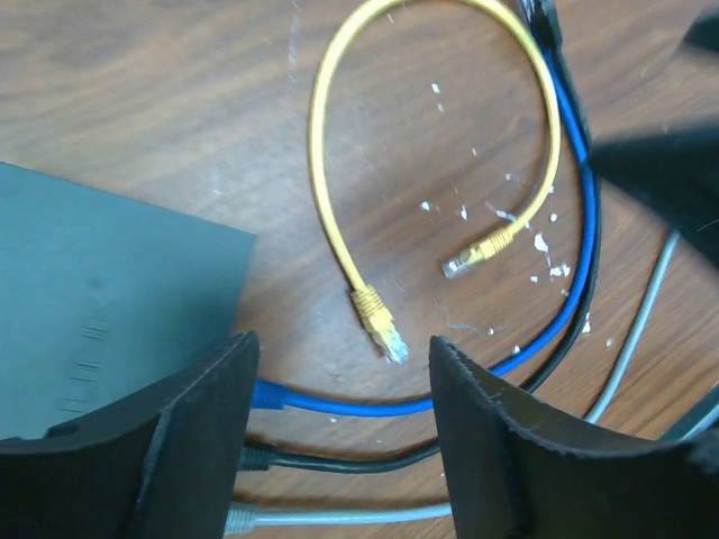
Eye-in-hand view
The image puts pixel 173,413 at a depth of 82 millimeters.
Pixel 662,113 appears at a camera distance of 317 millimeters.
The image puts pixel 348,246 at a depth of 232 millimeters.
